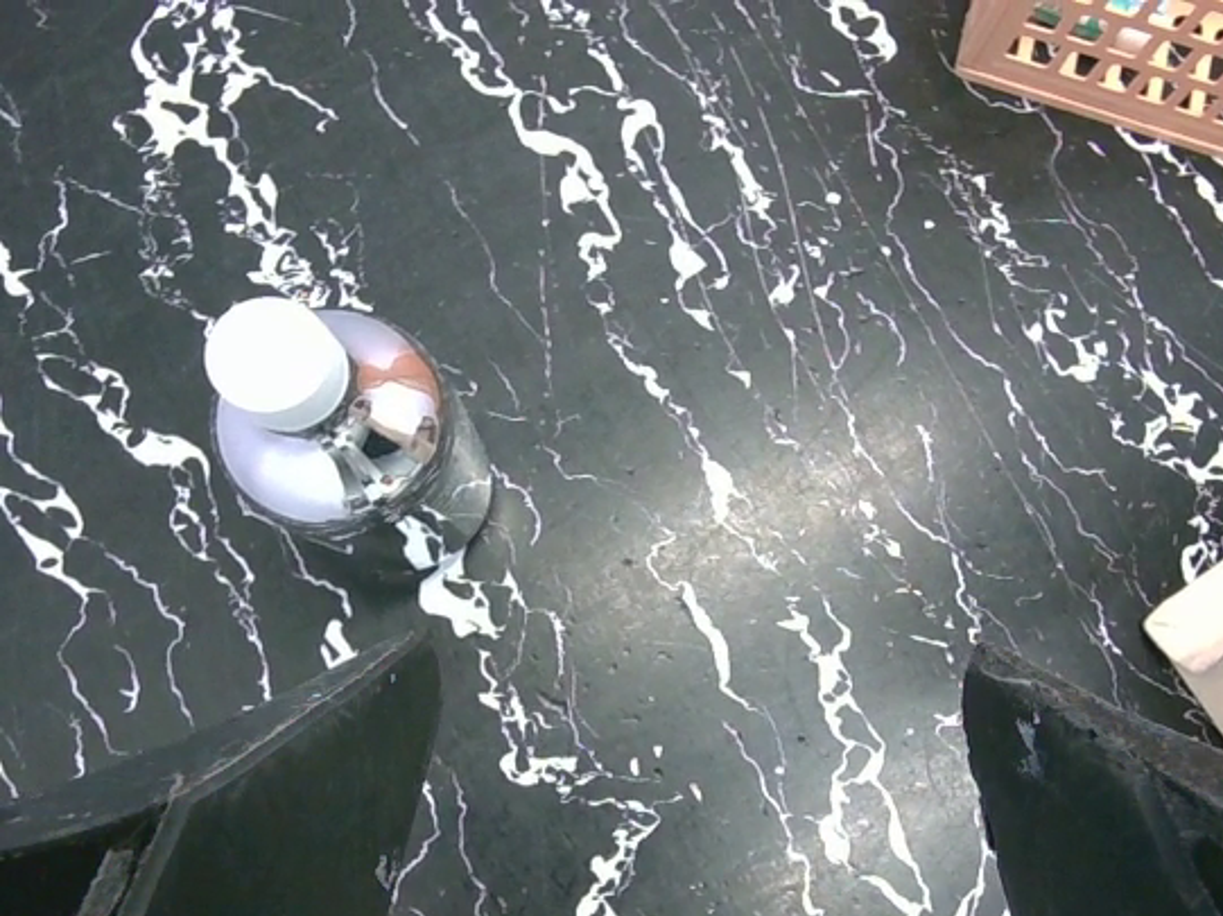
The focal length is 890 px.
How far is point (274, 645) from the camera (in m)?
0.370
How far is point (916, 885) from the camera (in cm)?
38.4
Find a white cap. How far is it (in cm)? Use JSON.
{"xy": [279, 367], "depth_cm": 22.2}
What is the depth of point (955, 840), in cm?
38.8
